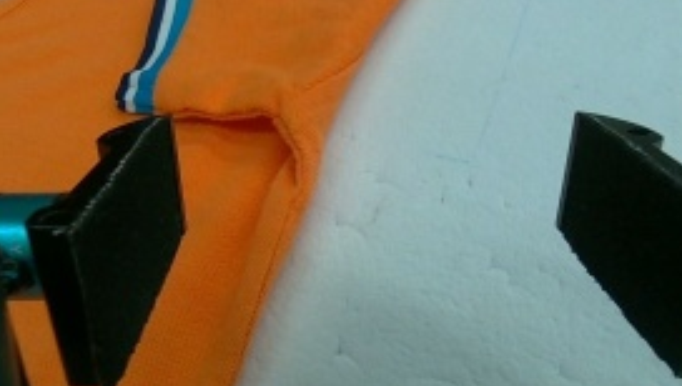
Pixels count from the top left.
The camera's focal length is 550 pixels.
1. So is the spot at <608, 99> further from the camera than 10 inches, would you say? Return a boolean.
False
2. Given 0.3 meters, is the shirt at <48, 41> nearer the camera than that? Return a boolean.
True
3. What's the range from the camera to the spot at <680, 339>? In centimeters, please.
Approximately 8.1 centimeters.
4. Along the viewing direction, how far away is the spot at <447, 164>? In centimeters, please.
Its depth is about 17.2 centimeters.
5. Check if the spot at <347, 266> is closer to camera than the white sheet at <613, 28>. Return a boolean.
True
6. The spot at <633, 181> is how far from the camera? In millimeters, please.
Around 90 millimeters.
